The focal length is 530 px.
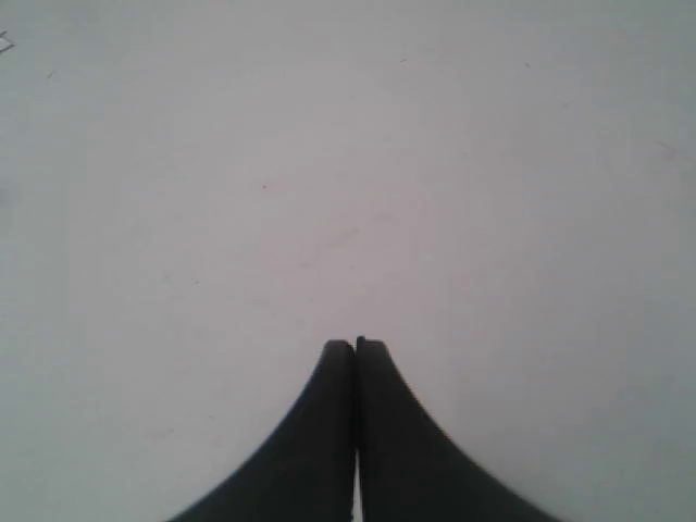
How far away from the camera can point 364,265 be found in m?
0.266

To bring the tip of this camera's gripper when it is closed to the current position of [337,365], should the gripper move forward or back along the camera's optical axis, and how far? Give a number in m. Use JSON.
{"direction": "back", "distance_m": 0.019}

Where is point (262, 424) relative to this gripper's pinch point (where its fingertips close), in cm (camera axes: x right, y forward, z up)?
(-3.5, 9.7, -4.4)

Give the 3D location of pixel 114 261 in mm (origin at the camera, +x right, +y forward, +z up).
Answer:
(-121, 282, -13)

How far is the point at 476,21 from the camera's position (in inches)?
16.86

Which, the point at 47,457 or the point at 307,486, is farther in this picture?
the point at 47,457

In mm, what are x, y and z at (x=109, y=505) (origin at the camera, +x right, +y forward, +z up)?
(-88, 201, -100)

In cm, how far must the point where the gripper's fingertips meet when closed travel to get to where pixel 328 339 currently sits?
12.1

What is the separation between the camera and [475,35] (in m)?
0.413

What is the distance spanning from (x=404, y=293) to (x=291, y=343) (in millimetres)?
57

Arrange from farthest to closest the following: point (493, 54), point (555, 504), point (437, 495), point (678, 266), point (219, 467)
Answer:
point (493, 54) → point (678, 266) → point (219, 467) → point (555, 504) → point (437, 495)

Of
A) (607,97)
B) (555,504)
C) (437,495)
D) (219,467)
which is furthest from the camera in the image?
(607,97)

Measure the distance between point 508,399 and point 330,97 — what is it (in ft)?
0.779

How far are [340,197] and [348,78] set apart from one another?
0.123 m

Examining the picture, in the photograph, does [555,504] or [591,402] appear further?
[591,402]

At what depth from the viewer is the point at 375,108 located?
35.8 cm

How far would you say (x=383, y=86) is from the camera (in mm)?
374

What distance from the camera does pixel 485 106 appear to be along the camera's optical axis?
1.144 feet

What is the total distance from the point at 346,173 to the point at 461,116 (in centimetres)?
8.9

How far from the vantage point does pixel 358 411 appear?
8.9cm

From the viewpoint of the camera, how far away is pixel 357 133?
0.341 meters

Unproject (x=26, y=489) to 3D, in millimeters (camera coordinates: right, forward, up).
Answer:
(-123, 207, -97)

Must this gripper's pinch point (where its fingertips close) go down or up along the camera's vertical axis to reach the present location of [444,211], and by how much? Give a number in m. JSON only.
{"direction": "up", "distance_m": 0.046}

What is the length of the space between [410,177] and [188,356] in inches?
6.07

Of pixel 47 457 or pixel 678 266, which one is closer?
pixel 47 457

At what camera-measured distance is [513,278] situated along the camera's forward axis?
254 millimetres

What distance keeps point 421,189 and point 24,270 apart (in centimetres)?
21.5
